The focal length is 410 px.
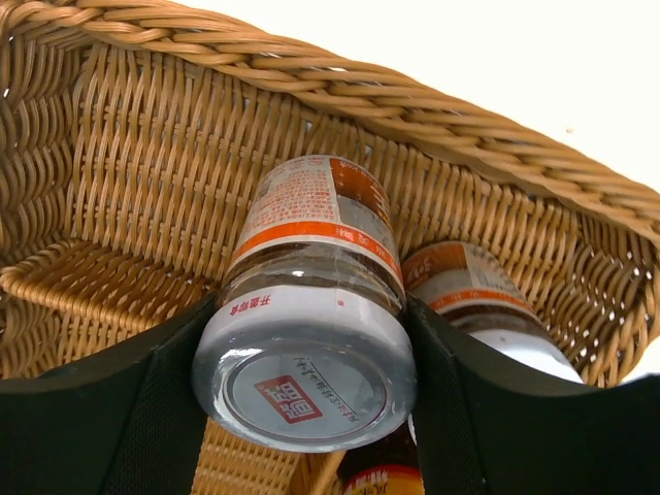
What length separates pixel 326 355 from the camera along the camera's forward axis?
0.10 metres

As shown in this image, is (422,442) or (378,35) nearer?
(422,442)

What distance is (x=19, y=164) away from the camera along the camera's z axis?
0.17m

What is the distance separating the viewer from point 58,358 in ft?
0.82

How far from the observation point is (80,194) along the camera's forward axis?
0.676 ft

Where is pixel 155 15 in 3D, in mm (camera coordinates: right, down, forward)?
(-56, -76, 128)

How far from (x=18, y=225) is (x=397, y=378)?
0.18 metres

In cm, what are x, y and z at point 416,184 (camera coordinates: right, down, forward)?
(4.3, -3.5, 20.2)

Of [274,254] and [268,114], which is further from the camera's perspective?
[268,114]

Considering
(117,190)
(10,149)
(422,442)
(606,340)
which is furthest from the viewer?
(117,190)

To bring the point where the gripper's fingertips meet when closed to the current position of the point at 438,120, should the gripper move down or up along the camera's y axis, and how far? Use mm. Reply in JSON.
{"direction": "up", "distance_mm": 64}

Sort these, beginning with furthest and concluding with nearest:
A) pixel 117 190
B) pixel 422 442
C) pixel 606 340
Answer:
pixel 117 190, pixel 606 340, pixel 422 442

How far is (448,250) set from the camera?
20.1cm

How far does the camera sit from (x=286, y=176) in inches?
6.19

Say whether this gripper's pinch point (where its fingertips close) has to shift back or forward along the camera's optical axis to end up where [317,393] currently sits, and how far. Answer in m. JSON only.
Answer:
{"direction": "back", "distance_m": 0.047}

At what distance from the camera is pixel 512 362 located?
8.4 centimetres

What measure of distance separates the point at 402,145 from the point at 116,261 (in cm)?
15.7

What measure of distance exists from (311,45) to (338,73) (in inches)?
0.52

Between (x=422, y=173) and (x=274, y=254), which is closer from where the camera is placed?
(x=274, y=254)

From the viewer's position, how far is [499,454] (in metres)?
0.06

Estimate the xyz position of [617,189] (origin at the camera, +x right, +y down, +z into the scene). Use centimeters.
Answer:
(10.7, -2.4, 14.9)

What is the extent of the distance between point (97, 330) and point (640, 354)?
28.5cm

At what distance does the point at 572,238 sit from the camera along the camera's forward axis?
0.679 ft

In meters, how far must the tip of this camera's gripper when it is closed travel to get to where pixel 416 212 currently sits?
0.09

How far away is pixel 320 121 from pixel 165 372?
0.14 metres

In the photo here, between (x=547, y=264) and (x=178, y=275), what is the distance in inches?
7.80

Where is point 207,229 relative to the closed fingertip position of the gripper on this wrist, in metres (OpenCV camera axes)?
(-0.059, -0.030, 0.067)
